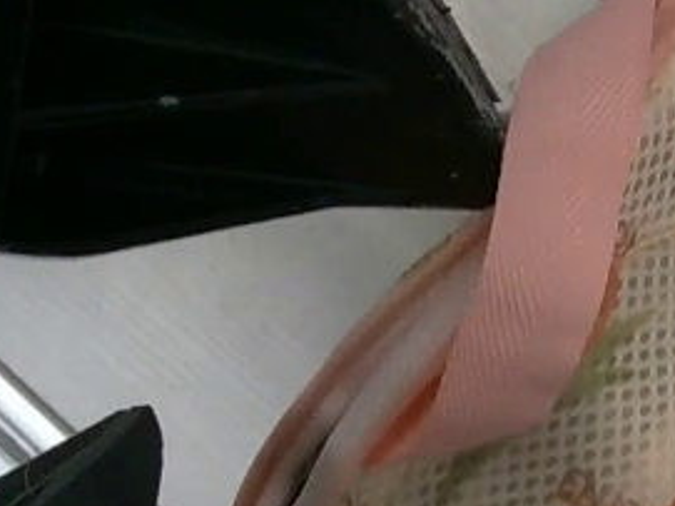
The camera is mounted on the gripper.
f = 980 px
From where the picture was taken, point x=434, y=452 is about 16.0cm away.
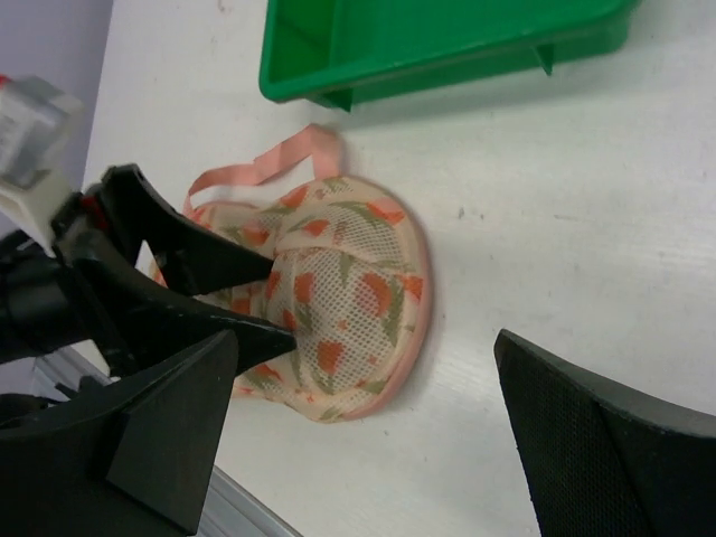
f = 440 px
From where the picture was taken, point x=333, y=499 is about 32.8cm away.
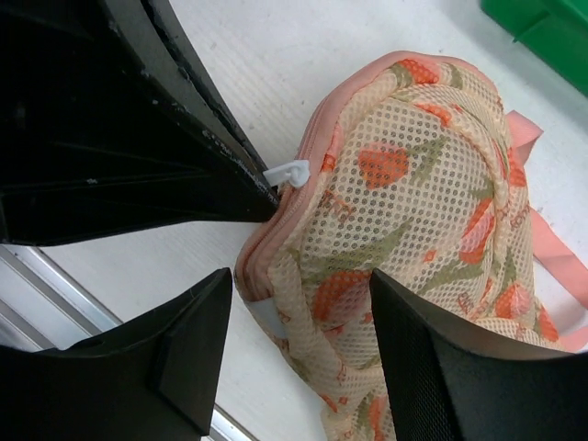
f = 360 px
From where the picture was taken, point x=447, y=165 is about 14.9cm away.
